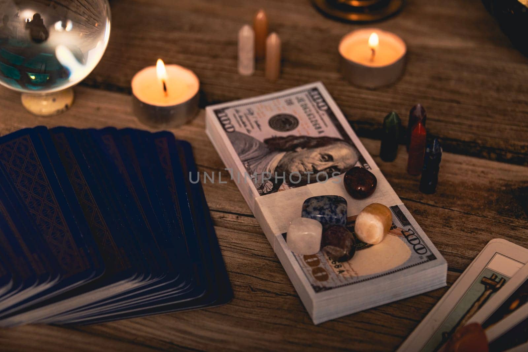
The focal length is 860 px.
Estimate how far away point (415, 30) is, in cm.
57.4
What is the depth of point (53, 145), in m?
0.467
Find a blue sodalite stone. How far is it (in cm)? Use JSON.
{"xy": [326, 210], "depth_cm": 41.9}
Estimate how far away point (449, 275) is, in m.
0.423
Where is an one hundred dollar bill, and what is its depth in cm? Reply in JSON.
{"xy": [311, 167], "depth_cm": 46.1}
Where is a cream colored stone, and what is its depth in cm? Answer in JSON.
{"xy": [373, 224], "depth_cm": 41.2}
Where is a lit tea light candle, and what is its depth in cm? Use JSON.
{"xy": [372, 57], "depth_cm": 53.2}
